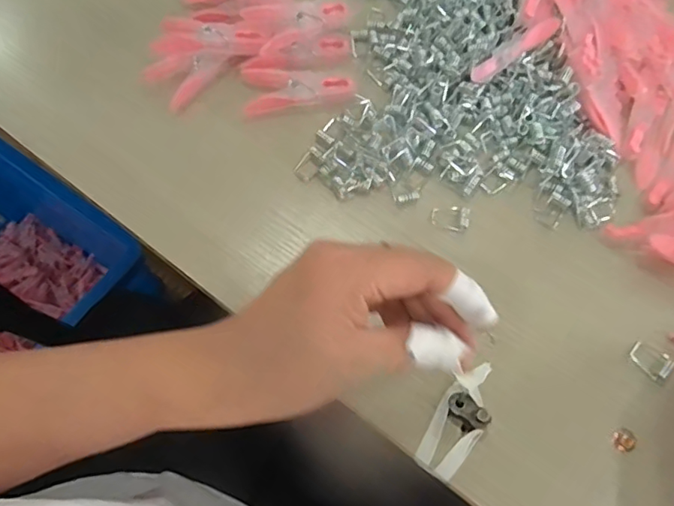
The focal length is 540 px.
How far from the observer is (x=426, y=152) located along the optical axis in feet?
1.161

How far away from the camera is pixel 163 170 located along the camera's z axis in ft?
1.390

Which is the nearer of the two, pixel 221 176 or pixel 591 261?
pixel 591 261

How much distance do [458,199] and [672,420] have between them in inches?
6.78

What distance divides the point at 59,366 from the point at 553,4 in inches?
14.86

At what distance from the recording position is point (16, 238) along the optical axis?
3.410ft

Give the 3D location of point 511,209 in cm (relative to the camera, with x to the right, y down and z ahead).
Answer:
(11.3, -2.8, 34.6)

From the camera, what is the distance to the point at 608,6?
37.7 cm

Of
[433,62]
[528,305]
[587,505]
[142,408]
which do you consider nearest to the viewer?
[142,408]

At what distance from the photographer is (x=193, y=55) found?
369 millimetres

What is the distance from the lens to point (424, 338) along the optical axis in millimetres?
238

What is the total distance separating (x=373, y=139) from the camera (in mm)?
353

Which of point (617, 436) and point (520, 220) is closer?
point (617, 436)

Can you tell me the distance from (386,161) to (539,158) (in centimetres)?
10.0

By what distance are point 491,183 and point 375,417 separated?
0.549 feet

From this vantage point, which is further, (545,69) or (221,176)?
(221,176)

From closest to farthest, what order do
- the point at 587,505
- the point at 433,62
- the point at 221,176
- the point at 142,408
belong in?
the point at 142,408 → the point at 587,505 → the point at 433,62 → the point at 221,176

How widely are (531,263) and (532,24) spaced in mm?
165

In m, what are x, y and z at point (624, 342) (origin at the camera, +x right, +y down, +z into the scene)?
(0.168, 0.052, 0.312)

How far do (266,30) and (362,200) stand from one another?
5.48 inches

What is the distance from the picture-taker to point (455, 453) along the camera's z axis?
28.2 centimetres

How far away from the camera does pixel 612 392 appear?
11.92 inches

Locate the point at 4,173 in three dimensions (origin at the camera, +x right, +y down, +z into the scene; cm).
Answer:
(-60.0, -14.4, 97.0)
